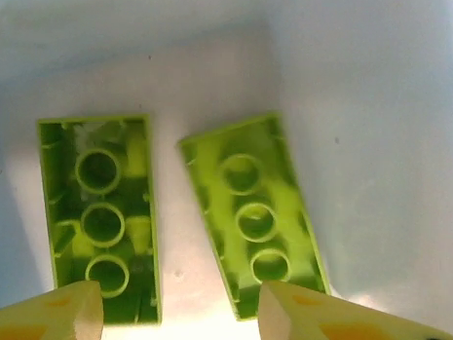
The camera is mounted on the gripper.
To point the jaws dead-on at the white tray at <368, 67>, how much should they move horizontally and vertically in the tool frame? 6.4 cm to the right, 4.3 cm up
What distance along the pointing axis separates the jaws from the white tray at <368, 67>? 6.1 cm
